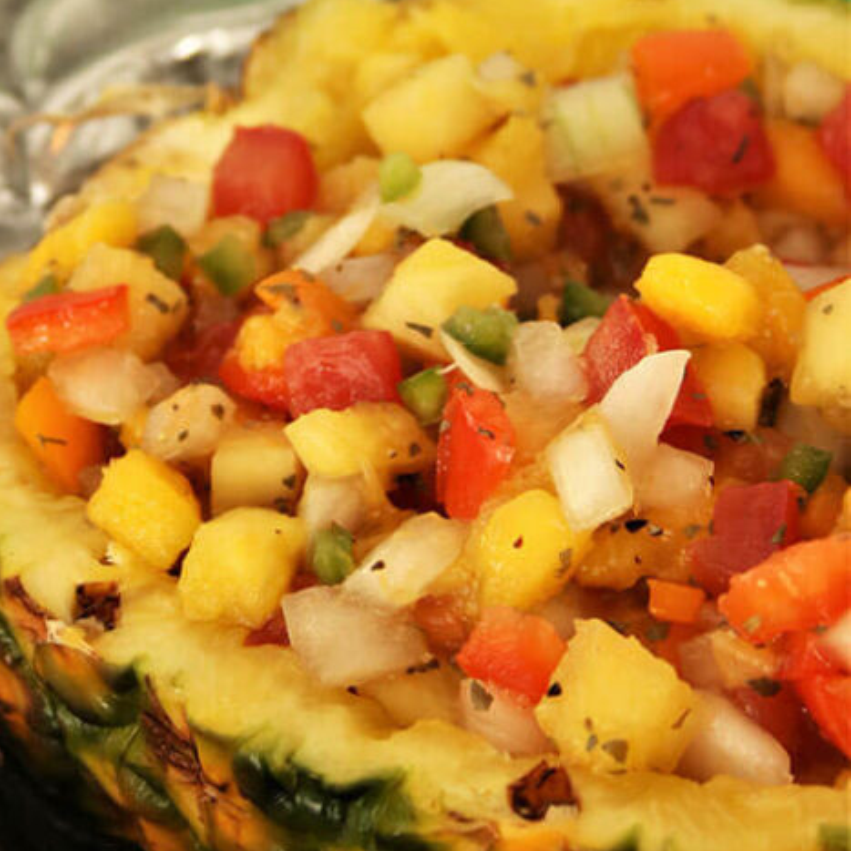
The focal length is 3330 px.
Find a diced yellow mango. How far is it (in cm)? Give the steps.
Pixel: (616, 704)
Edges: (560, 660), (680, 755)
Span in the image = sqrt((680 - 560)**2 + (755 - 660)**2) = 153 px
Physical span ~ 1.6 cm
Depth = focal length * physical span / span in the image = 3330 * 1.6 / 153 = 34.8 cm
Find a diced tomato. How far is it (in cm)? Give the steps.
Pixel: (631, 348)
Edges: (600, 323), (711, 423)
Span in the image = sqrt((711 - 600)**2 + (423 - 323)**2) = 149 px
Physical span ~ 1.7 cm
Depth = focal length * physical span / span in the image = 3330 * 1.7 / 149 = 38.0 cm
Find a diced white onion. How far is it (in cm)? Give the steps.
Pixel: (348, 638)
Edges: (283, 613), (427, 658)
Span in the image = sqrt((427 - 283)**2 + (658 - 613)**2) = 151 px
Physical span ~ 1.6 cm
Depth = focal length * physical span / span in the image = 3330 * 1.6 / 151 = 35.3 cm
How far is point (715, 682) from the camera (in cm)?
35.2
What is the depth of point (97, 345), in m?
0.392
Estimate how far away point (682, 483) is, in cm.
36.4
